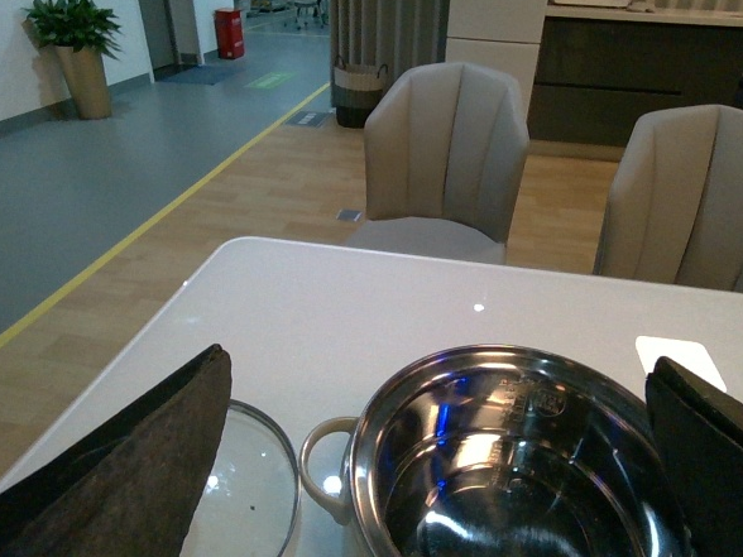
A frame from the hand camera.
With respect to the gripper tips, the lateral displacement of the pot at (562, 360) is 13.0 cm right.
The forward offset of the pot at (562, 360) from the gripper's fingertips along the approach axis is 23.3 cm.
